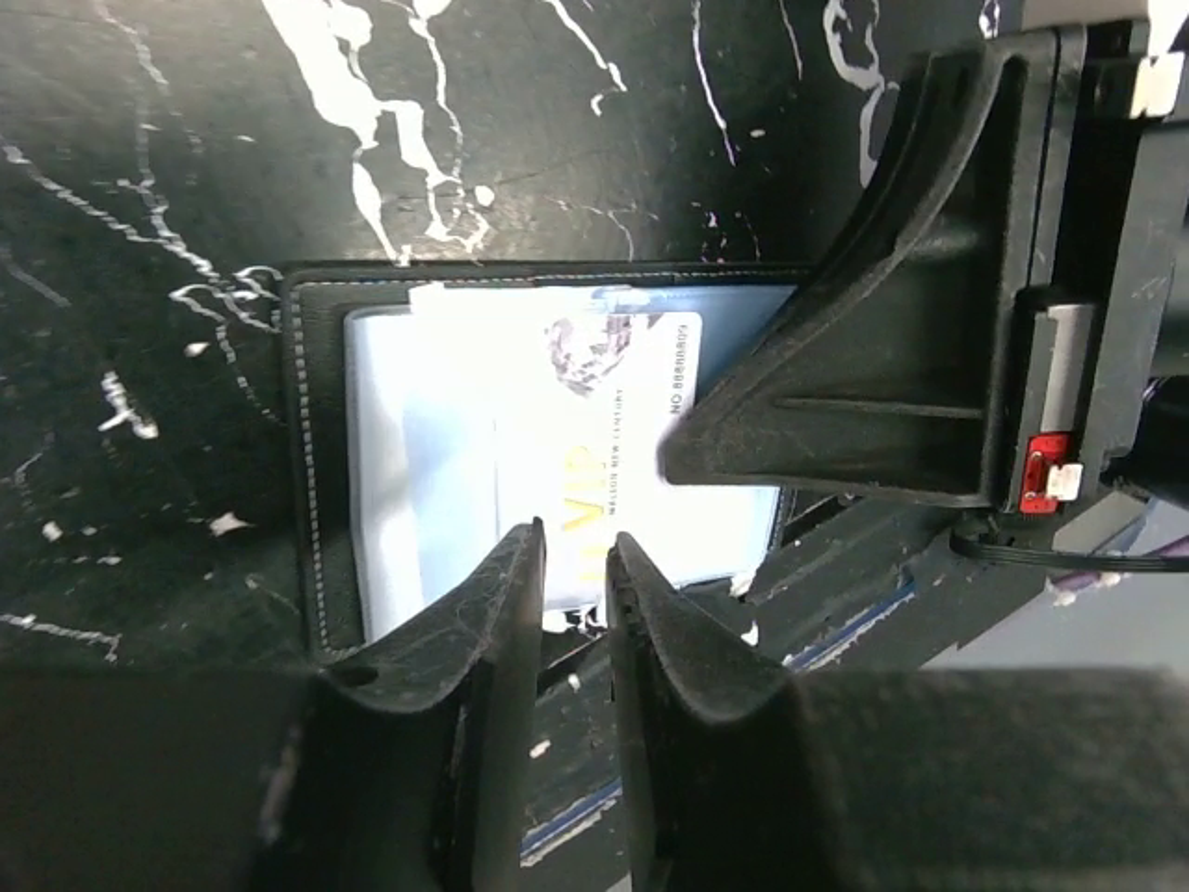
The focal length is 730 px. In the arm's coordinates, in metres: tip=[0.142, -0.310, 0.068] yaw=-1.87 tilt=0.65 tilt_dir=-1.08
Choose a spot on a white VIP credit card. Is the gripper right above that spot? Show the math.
White VIP credit card: pixel (509, 407)
Where the gripper would land: (486, 454)
Offset right in the picture ≈ 0.007 m
Offset up in the picture ≈ 0.013 m
Picture right, in the arm's axes = (cos(yaw), sin(yaw)) = (cos(-1.87), sin(-1.87)) = (-0.295, -0.956)
Picture up, in the arm's axes = (-sin(yaw), cos(yaw)) = (0.956, -0.295)
Move = offset right × picture right + offset up × picture up = 0.007 × (-0.295, -0.956) + 0.013 × (0.956, -0.295) = (0.010, -0.011) m
Goal = tip + move = (0.142, -0.310) + (0.010, -0.011) = (0.152, -0.321) m
Length of the move = √(0.010² + (-0.011)²) = 0.015 m
Lined up (within 0.02 m)? 0.015 < 0.02, so yes
